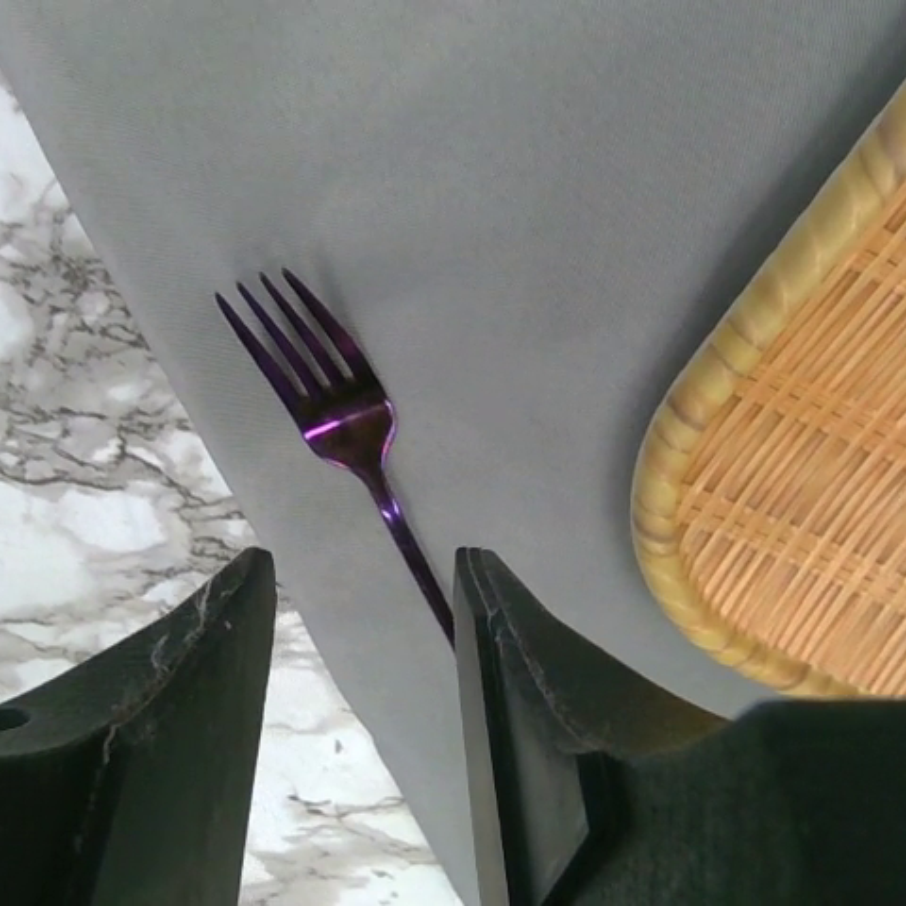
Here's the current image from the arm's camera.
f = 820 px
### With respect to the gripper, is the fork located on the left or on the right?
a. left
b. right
a. left

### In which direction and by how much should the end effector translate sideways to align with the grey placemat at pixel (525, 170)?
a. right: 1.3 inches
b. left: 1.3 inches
a. right: 1.3 inches

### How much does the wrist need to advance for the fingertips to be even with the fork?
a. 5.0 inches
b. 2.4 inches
b. 2.4 inches

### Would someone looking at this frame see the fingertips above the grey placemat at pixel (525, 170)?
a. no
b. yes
a. no

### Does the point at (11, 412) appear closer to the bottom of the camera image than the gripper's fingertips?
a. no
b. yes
a. no

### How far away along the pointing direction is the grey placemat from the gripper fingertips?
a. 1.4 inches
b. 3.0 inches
b. 3.0 inches

